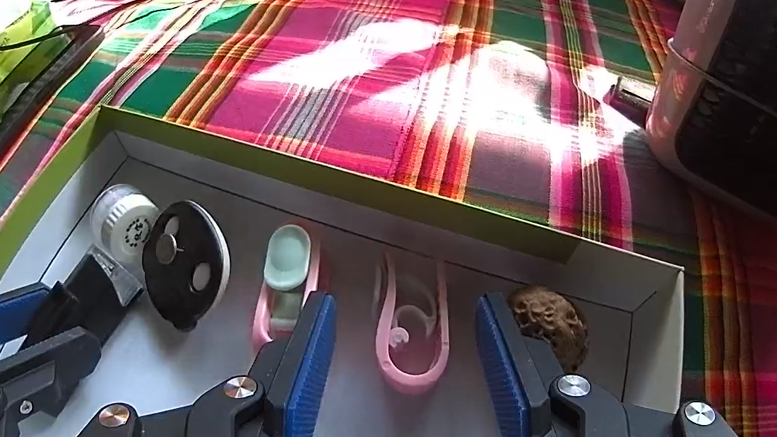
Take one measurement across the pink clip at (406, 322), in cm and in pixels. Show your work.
Actual size ≈ 2.1 cm
Edges: (377, 323), (447, 322)
Apparent size = √((447 − 377)² + (323 − 322)²) = 70 px
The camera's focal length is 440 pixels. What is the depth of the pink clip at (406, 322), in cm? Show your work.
Distance = focal length × actual size / apparent size = 440 × 2.1 / 70 = 13.2 cm
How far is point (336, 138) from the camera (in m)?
0.197
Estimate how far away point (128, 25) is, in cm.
27.3
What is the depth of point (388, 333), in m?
0.124
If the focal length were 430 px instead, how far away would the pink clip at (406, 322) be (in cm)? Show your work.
Distance = focal length × actual size / apparent size = 430 × 2.1 / 70 = 12.9 cm
